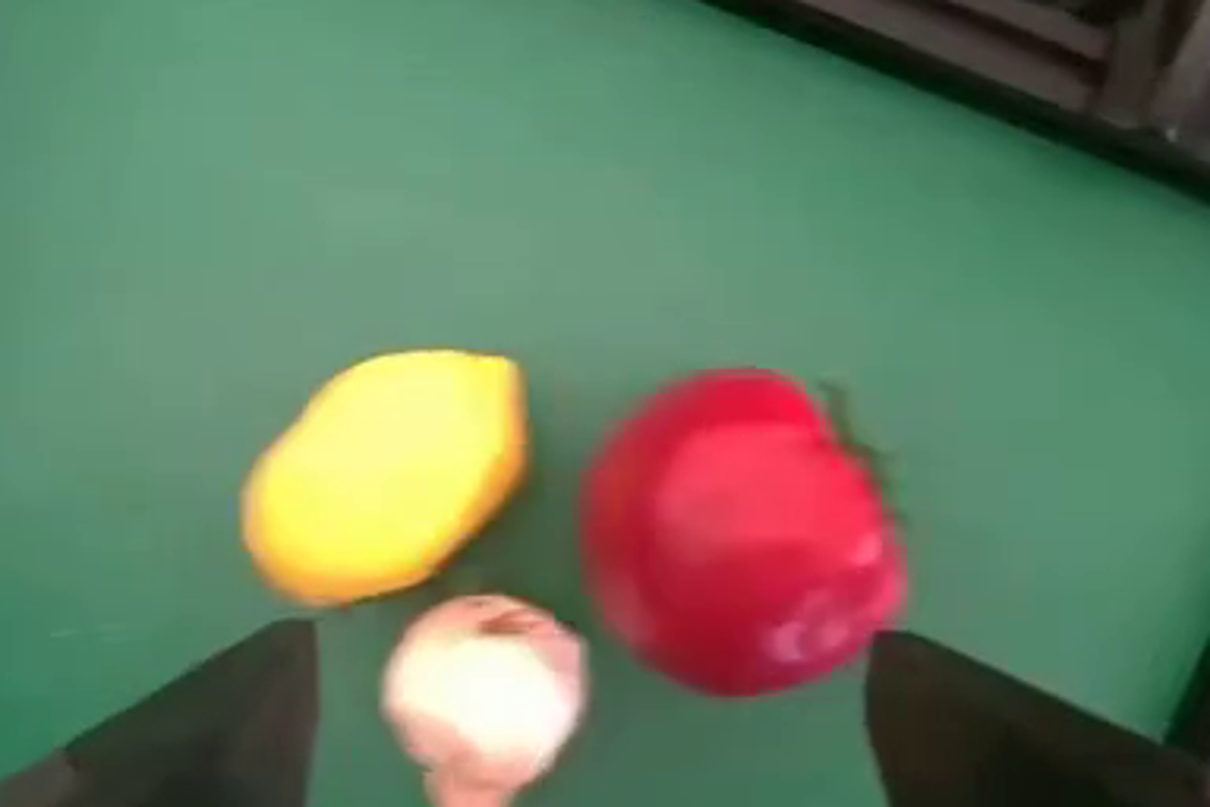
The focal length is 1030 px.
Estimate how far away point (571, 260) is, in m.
0.253
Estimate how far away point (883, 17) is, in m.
0.235
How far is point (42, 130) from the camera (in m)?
0.258
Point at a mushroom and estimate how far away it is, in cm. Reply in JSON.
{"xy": [480, 698], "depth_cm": 21.8}
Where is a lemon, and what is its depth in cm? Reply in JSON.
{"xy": [386, 474], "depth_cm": 21.3}
